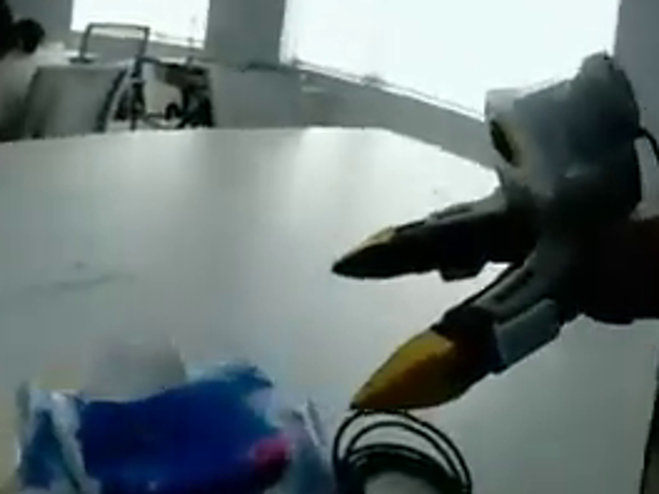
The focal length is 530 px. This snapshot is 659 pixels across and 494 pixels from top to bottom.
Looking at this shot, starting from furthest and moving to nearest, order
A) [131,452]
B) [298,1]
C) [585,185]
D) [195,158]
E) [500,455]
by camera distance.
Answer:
[298,1], [195,158], [500,455], [131,452], [585,185]

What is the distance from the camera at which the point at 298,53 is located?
2954 mm

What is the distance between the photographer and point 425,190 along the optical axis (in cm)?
97.3

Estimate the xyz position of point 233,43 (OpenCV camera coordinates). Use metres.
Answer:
(-0.547, -1.264, 3.094)

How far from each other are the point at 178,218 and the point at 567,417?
0.508 metres

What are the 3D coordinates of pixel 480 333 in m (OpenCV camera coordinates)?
(0.070, 0.038, 0.235)

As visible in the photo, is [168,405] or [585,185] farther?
[168,405]

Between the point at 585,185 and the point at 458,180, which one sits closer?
the point at 585,185

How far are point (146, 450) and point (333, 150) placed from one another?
87.4cm

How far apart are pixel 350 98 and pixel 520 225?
8.347ft

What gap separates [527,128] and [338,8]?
2.746 m

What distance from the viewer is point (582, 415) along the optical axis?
18.41 inches

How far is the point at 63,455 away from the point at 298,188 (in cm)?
61.0

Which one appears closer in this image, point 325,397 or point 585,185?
point 585,185

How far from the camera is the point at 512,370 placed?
1.700ft

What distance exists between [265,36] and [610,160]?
2998 millimetres

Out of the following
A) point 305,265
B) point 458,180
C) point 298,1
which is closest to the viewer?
point 305,265

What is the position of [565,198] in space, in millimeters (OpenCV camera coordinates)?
(117, -23, 242)

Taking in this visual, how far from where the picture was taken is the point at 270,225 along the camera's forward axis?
26.91 inches

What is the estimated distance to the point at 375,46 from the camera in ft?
8.666

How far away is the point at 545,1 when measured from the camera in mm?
2030

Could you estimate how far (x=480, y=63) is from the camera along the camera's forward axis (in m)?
2.316

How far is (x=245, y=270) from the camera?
1.845 feet
